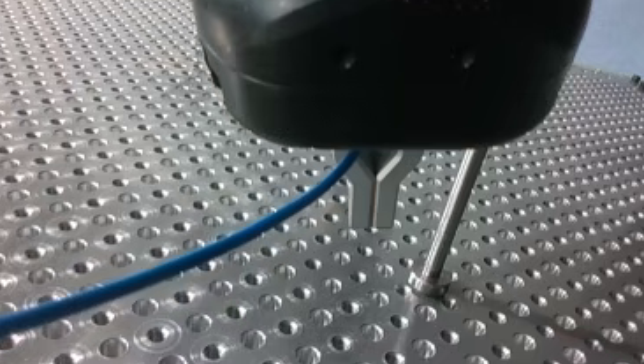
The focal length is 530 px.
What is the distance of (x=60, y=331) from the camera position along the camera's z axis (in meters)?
0.175

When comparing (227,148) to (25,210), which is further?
(227,148)

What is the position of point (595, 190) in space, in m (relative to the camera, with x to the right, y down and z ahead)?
(0.183, 0.006, 0.356)

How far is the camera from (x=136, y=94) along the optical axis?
0.349 metres

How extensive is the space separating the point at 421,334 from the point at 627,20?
0.861m

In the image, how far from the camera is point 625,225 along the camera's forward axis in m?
0.316

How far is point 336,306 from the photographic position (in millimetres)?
209

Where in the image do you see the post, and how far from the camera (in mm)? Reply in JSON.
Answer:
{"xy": [453, 213], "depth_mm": 211}

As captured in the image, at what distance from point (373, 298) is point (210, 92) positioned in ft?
0.709

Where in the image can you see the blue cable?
(173, 264)

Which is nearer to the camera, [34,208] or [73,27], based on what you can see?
[34,208]

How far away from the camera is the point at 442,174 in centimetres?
33.1

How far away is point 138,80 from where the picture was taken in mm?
371

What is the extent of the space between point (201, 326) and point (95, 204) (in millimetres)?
90

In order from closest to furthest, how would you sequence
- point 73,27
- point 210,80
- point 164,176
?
point 164,176, point 210,80, point 73,27

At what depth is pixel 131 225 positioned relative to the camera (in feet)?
0.753

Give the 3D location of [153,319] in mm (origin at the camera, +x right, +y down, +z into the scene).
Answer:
(-58, 48, 186)

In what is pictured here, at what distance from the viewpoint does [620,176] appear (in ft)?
1.254

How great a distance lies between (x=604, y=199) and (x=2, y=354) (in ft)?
1.095
